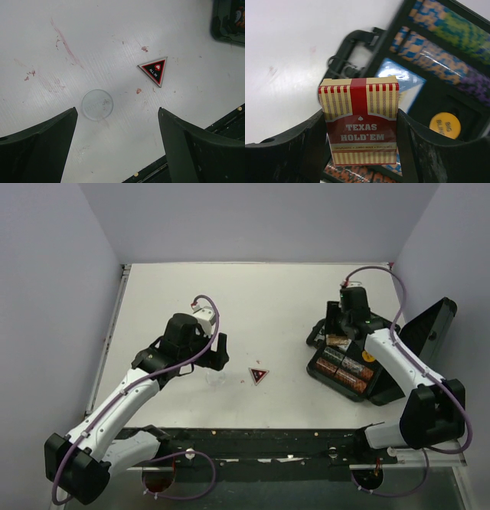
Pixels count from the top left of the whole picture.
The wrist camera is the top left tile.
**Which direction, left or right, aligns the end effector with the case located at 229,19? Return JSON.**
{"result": "right"}

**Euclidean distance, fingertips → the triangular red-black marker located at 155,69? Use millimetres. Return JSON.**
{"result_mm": 200}

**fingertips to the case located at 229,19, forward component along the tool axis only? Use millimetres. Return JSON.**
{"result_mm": 231}

